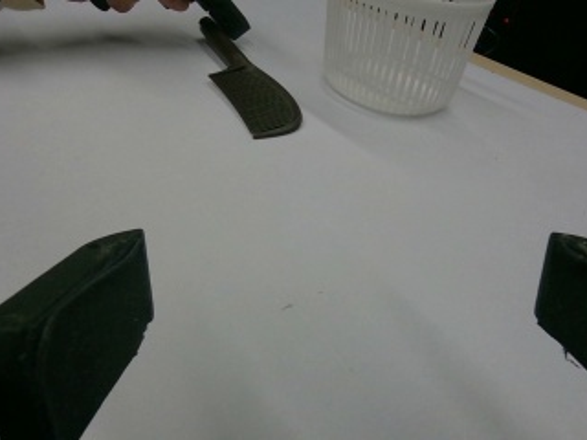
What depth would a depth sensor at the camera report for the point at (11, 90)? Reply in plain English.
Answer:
Relative to the camera, the point at (11, 90) sits at a depth of 33.6 cm.
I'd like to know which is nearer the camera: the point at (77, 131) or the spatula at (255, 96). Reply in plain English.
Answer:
Between the point at (77, 131) and the spatula at (255, 96), the one closer to the camera is the point at (77, 131).
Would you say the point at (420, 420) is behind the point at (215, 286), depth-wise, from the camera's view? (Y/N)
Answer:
N.
